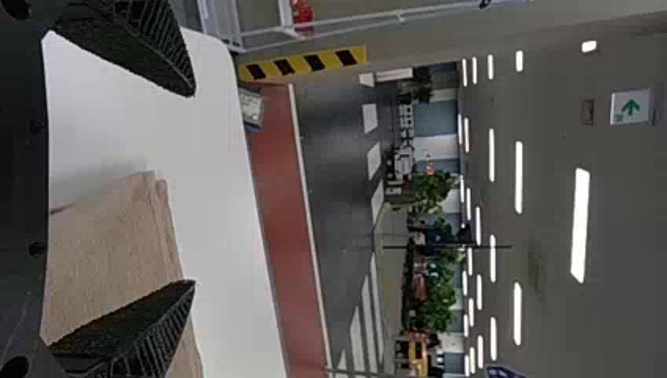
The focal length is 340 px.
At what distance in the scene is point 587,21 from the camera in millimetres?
1596

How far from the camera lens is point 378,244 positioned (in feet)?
23.21

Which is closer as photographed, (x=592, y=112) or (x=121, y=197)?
(x=121, y=197)

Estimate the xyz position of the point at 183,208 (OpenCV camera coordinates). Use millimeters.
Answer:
(-176, 25, 398)

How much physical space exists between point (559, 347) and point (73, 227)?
573.9 cm

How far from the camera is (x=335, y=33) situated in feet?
6.21

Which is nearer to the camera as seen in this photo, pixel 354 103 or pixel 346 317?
pixel 346 317

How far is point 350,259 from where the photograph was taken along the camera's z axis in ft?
15.73

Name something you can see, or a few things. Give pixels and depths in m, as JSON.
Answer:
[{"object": "green arrow sign", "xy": [630, 107], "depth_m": 2.424}]

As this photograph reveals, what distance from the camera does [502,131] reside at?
7111 millimetres

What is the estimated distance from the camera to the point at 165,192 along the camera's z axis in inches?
13.90

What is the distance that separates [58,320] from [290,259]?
258.7 centimetres

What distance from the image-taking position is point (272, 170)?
257.9 cm

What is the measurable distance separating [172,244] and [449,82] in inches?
445.15

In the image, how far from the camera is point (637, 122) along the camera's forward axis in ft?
7.97

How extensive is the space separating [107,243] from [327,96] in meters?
4.09

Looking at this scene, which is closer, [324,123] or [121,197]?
[121,197]

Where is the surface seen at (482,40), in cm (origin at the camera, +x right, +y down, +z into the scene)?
(77.3, -76.7, 176.0)
